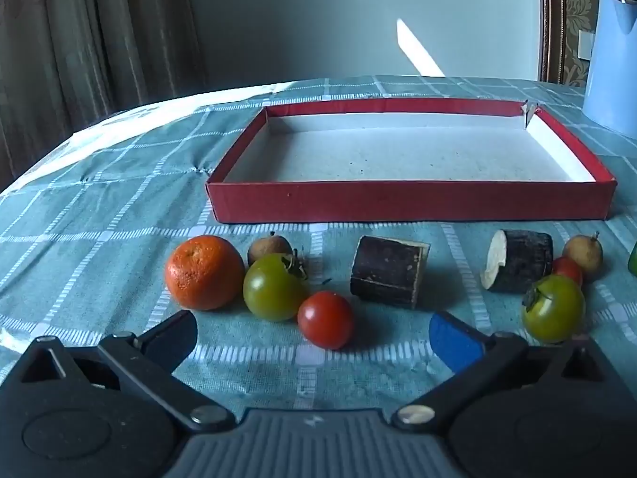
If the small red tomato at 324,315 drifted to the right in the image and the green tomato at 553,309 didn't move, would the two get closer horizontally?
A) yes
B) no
A
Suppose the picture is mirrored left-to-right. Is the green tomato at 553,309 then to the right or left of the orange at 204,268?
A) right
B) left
B
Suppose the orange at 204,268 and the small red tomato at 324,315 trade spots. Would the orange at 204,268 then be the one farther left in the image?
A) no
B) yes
A
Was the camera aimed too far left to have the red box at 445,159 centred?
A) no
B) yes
B
